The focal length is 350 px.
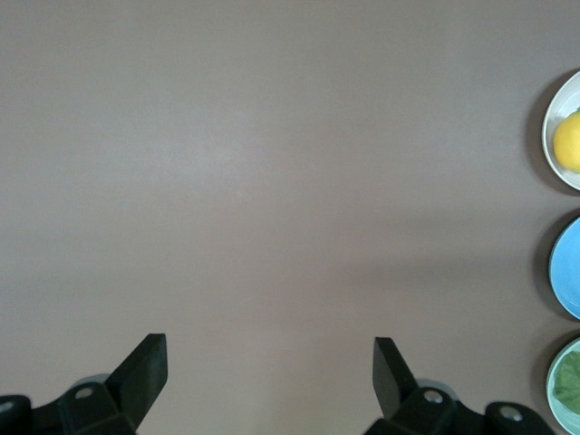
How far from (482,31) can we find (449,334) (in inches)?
18.86

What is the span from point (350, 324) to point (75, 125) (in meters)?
0.559

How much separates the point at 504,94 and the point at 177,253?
575mm

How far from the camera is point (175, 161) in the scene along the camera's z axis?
56.8 cm

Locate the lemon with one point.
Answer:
[569,140]

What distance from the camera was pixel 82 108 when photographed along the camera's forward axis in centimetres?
56.0

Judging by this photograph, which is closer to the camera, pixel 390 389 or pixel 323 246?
pixel 390 389

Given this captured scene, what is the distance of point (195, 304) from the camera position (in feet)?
1.976

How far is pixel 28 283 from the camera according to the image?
2.001 feet

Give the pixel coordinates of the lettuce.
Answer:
(568, 381)

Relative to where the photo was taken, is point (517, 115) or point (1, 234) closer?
point (517, 115)

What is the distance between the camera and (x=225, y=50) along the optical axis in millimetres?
540

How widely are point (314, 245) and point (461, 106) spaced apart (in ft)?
1.024

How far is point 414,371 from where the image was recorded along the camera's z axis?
599 millimetres

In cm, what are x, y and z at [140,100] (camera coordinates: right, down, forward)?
(-24.3, -19.3, 55.5)

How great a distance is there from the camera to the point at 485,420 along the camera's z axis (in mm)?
100

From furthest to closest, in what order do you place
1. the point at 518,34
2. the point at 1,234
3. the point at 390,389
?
1. the point at 1,234
2. the point at 518,34
3. the point at 390,389

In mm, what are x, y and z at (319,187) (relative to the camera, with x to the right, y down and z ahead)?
(43, -55, 564)

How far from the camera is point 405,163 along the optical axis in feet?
1.805
